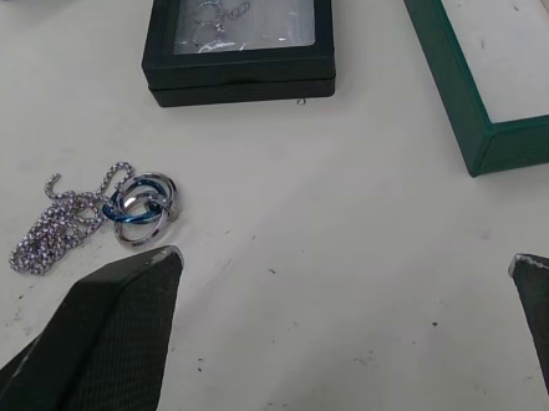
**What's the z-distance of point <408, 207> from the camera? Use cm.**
around 16 centimeters

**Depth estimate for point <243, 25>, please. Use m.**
around 0.20 meters

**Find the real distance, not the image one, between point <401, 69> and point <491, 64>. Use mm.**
around 34 millimeters

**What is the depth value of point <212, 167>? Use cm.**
around 18 centimeters

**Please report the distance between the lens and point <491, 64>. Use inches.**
around 7 inches

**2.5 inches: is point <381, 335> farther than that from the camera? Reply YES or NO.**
YES

